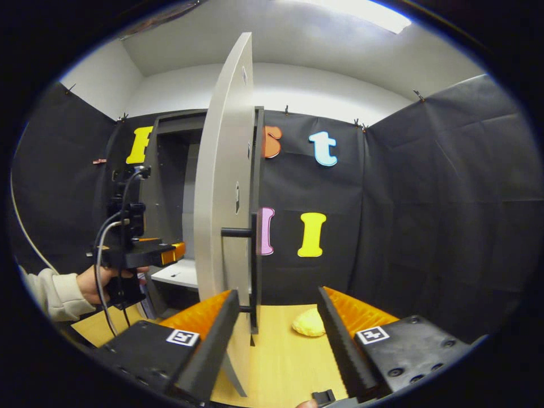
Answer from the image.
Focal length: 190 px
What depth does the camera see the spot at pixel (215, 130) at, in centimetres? Around 13.2 cm.
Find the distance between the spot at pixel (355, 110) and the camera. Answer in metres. 1.326 m, roughly.
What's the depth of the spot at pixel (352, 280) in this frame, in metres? Close to 1.102 m.
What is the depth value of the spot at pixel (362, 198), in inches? Around 47.4 in.
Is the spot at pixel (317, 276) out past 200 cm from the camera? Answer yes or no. No.
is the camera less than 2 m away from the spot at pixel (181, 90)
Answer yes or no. Yes.
